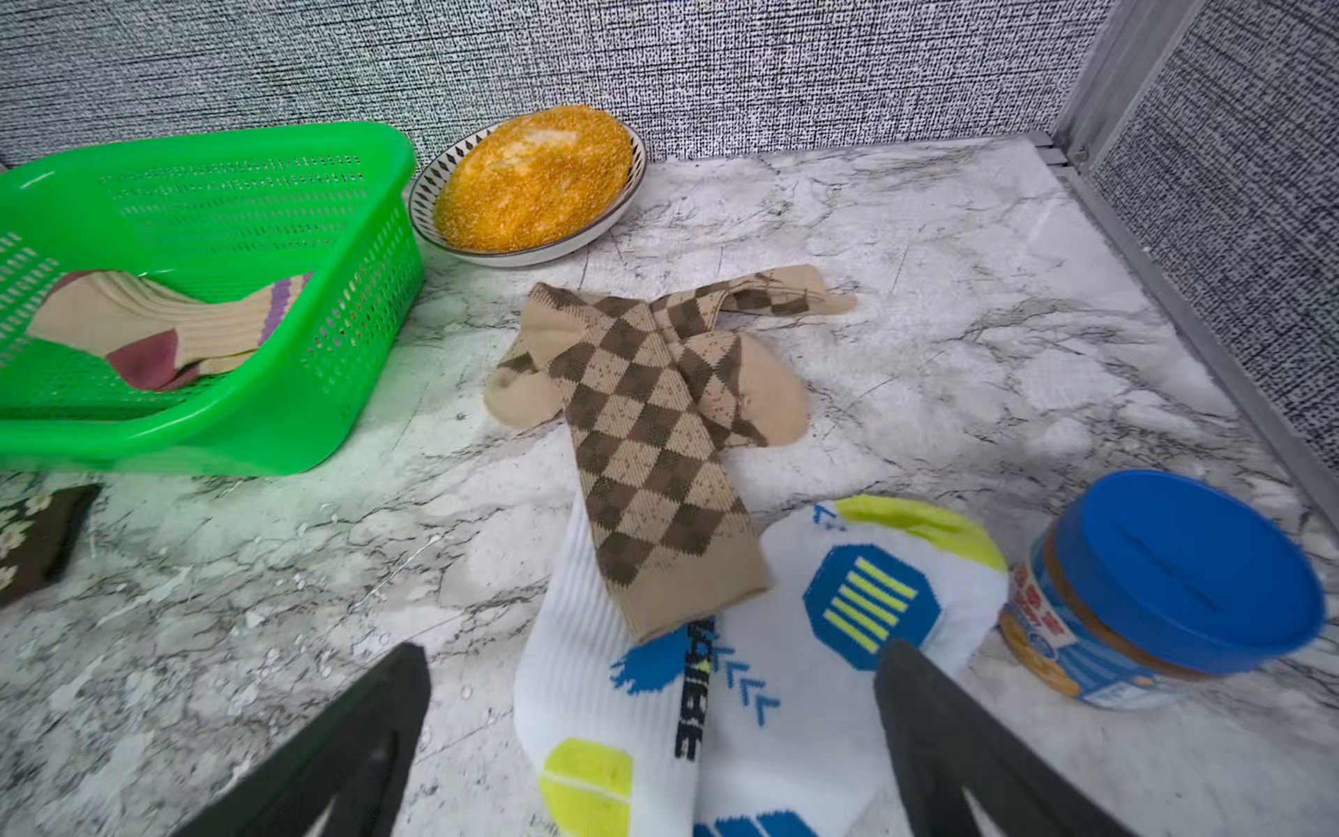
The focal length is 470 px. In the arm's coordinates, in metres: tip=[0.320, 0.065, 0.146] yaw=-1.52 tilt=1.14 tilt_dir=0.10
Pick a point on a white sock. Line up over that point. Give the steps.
White sock: pixel (579, 653)
Where the gripper would land: (685, 739)
Error right in the picture ~ -0.048 m
Error up in the picture ~ 0.033 m
Picture right, in the arm's axes = (cos(yaw), sin(yaw)) = (cos(-1.52), sin(-1.52)) = (0.051, -0.999)
Picture up, in the arm's axes = (-sin(yaw), cos(yaw)) = (0.999, 0.051)
Move = error right * picture right + error up * picture up = -0.048 * (0.051, -0.999) + 0.033 * (0.999, 0.051) = (0.031, 0.050) m
Goal = tip + move = (0.320, 0.065) + (0.031, 0.050) = (0.351, 0.115) m
Distance to move = sqrt(0.031**2 + 0.050**2) = 0.059 m
Lined up before moving (within 0.02 m)? 0.059 >= 0.02, so no
